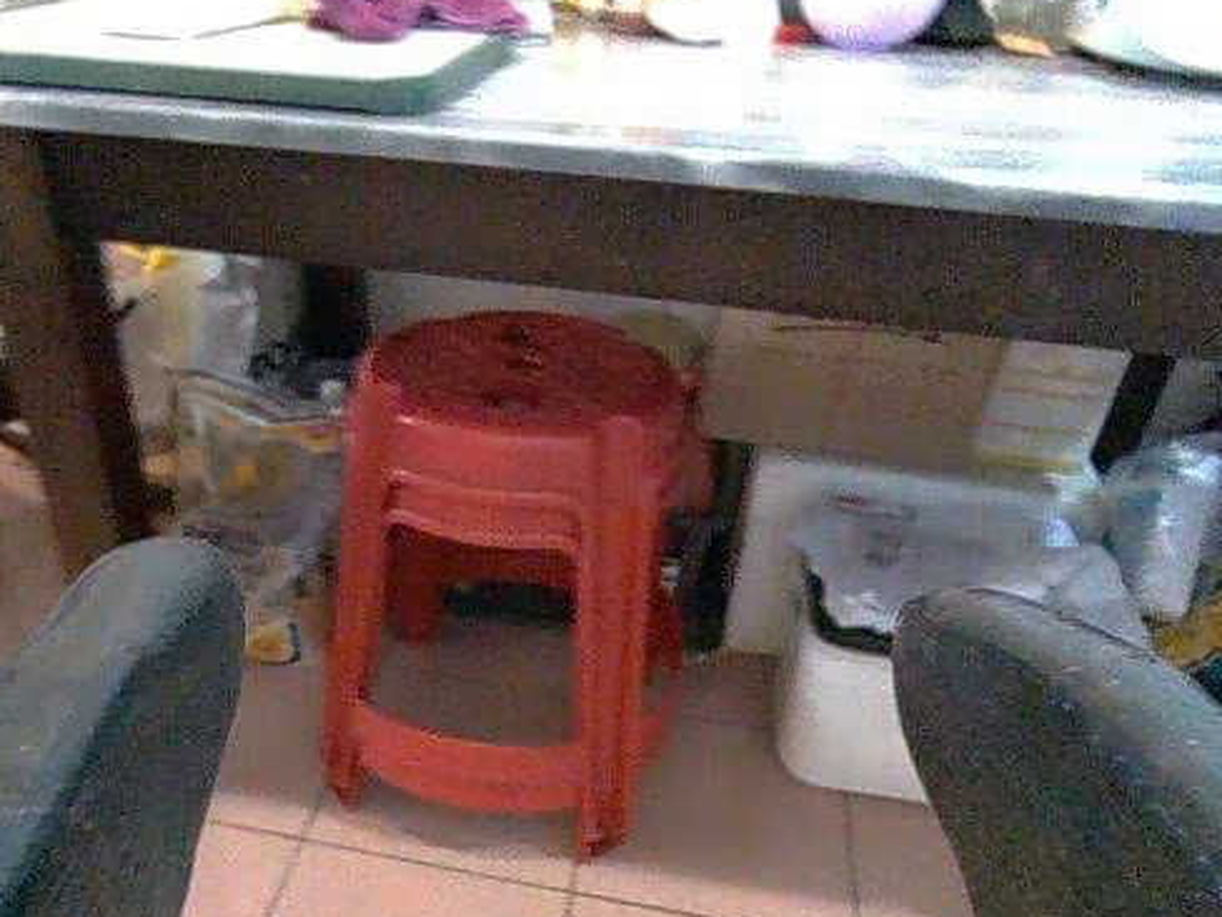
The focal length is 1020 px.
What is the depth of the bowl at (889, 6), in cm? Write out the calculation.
Real span ≈ 13.1 cm
Endpoints: (802, 6), (942, 6)
Span in pixels = 942 - 802 = 140 px
Distance = focal length · real span / span in pixels = 1020 · 13.1 / 140 = 95.4 cm
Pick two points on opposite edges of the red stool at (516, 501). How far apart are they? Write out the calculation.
Real span ≈ 49.8 cm
Endpoints: (492, 810), (532, 313)
Span in pixels = √((532 - 492)² + (810 - 313)²) = 499 px
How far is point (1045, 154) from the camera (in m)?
0.628
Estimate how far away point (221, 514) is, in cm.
120.3
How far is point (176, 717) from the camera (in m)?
0.080
